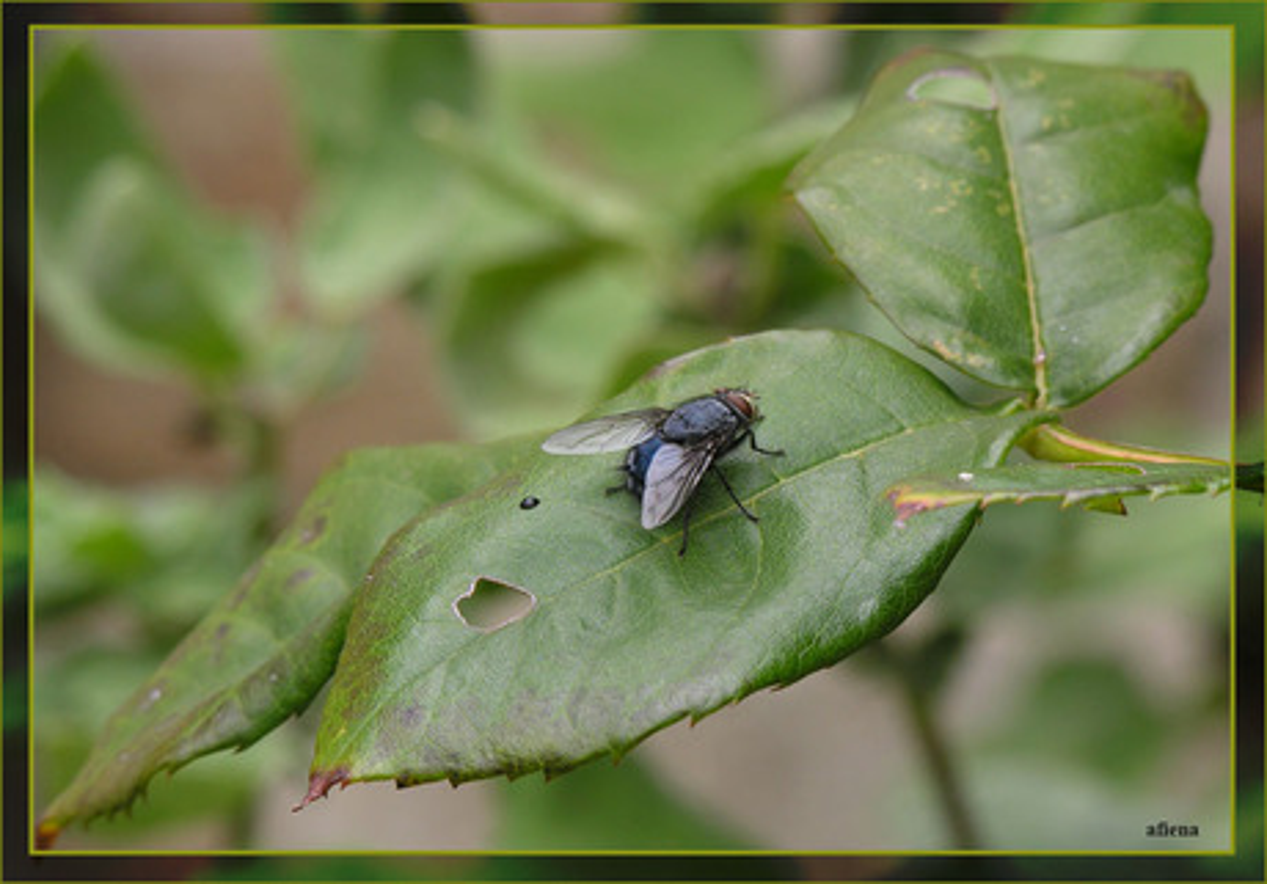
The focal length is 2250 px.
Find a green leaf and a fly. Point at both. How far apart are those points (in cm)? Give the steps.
Green leaf: at (637, 582), depth ≈ 12.6 cm
Fly: at (670, 450), depth ≈ 14.0 cm
Offset across the image ≈ 0.8 cm
Depth offset = 14.0 - 12.6 = 1.4 cm
Total distance = sqrt(offset across the image^2 + depth offset^2) = sqrt(0.8^2 + 1.4^2) = 1.6 cm
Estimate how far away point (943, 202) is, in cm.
14.6
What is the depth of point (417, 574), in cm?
12.6
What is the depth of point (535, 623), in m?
0.12
